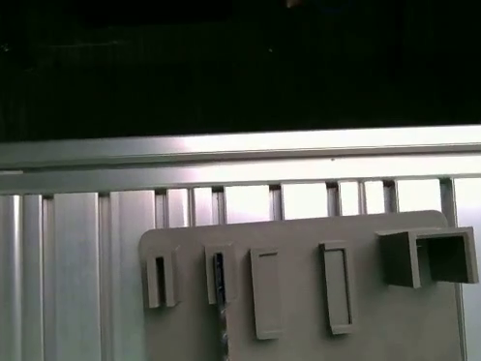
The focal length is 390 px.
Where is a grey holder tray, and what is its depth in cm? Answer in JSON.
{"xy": [343, 311], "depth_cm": 24.4}
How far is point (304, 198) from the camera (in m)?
0.265
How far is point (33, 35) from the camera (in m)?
1.069
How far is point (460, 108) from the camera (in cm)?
107.0
